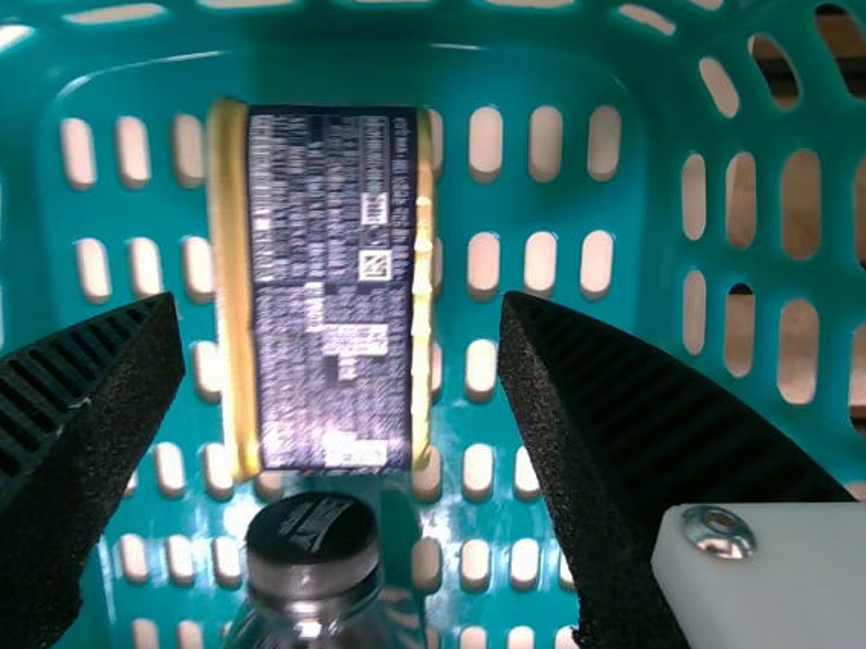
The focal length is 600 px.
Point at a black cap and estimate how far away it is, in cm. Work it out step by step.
Pixel: (310, 541)
Endpoints: (246, 545), (378, 545)
Apparent size = 378 - 246 = 132 px
Actual size ≈ 3.7 cm
Depth = focal length · actual size / apparent size = 600 · 3.7 / 132 = 16.8 cm
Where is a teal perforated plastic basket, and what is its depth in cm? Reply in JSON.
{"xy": [619, 150], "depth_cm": 18.0}
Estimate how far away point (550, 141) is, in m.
0.18
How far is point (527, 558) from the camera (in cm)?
21.5
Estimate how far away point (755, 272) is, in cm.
14.0
